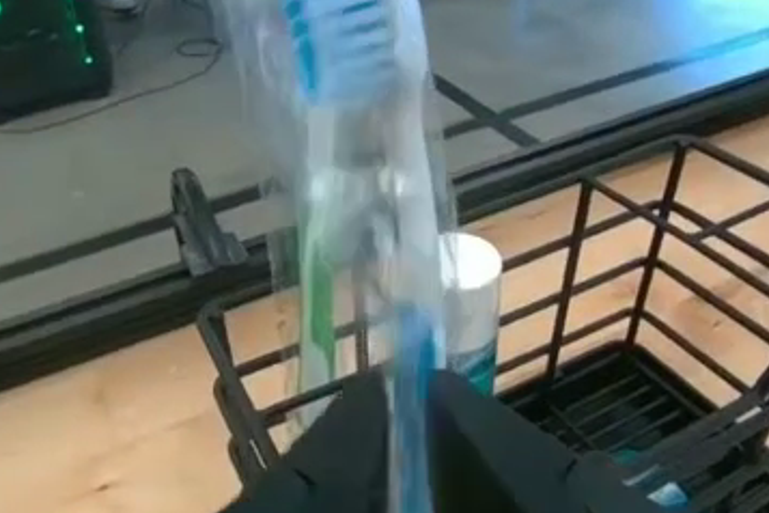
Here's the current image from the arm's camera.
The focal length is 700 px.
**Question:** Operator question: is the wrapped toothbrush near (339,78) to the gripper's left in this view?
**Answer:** Yes

